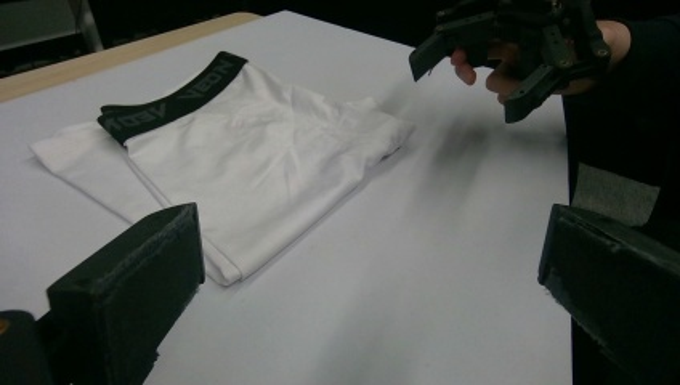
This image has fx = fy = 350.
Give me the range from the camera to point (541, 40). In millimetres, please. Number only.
260
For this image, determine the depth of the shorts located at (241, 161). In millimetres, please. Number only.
300
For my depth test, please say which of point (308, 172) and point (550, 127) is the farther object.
point (550, 127)
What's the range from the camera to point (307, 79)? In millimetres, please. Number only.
436
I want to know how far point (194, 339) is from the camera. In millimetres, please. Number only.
191
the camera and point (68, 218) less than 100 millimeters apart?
no
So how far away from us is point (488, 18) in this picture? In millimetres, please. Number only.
286
